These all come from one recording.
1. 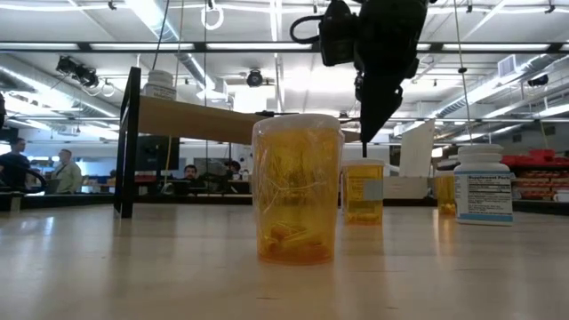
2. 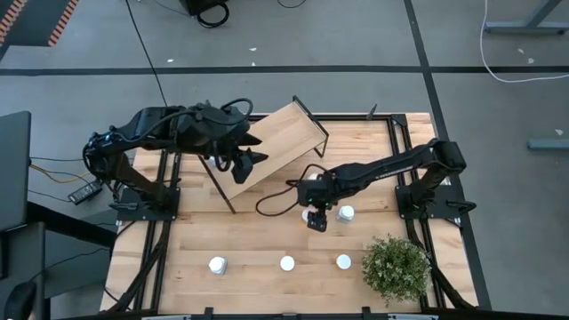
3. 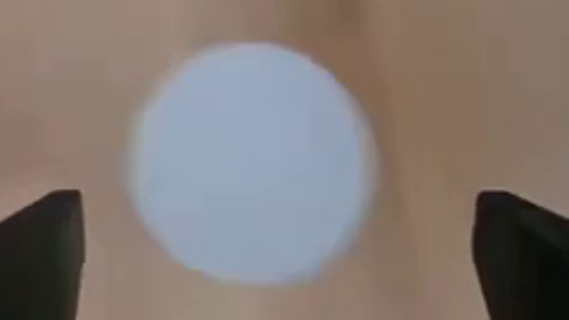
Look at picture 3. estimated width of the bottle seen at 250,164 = 4.5 centimeters.
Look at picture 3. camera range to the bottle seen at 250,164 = 13.9 centimeters.
